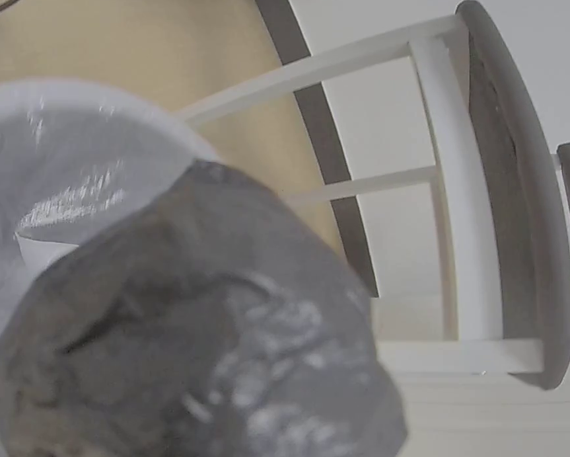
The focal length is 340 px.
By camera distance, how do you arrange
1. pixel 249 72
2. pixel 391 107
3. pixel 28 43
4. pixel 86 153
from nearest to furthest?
pixel 86 153 < pixel 28 43 < pixel 249 72 < pixel 391 107

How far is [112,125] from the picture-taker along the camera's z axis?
0.392ft

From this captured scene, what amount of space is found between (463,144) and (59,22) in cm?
47.3

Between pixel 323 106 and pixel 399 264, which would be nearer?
pixel 323 106

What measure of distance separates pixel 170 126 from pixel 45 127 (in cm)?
5.8

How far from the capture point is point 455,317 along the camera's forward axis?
28.6 cm

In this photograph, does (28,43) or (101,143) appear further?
(28,43)

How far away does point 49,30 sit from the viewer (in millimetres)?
320

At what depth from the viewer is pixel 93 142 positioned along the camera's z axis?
0.120 metres

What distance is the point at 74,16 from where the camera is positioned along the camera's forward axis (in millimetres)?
359

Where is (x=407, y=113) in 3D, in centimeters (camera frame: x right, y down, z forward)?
(38.1, -34.6, 104.8)

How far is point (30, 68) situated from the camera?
294mm

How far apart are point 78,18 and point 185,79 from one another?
23.0 centimetres

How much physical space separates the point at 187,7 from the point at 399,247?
1.016 metres

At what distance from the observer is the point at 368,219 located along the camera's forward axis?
125.3 centimetres

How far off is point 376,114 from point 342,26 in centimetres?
27.7

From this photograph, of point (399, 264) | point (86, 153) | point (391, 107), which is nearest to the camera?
point (86, 153)

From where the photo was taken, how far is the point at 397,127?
1.079m

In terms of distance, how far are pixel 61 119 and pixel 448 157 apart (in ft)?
1.058

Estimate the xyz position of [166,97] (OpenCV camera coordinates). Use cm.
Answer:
(-18.2, -21.6, 51.7)

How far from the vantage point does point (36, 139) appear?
0.310 ft

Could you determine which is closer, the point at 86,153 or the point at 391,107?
the point at 86,153

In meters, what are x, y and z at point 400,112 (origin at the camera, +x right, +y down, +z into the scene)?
(0.361, -0.350, 1.050)
